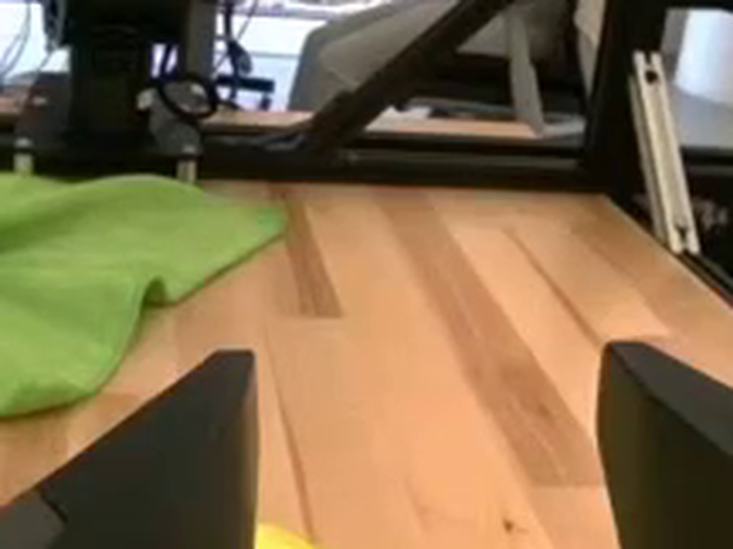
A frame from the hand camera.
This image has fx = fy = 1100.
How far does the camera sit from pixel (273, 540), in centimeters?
Pixel (273, 540) has a depth from the camera of 38 cm.
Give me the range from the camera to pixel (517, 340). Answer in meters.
Pixel (517, 340) sits 0.57 m from the camera.
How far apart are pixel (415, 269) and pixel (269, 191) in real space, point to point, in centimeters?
The 3D distance between pixel (415, 269) and pixel (269, 191) comes to 15 cm.
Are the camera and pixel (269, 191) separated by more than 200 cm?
No.
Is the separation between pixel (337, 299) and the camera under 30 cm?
No.
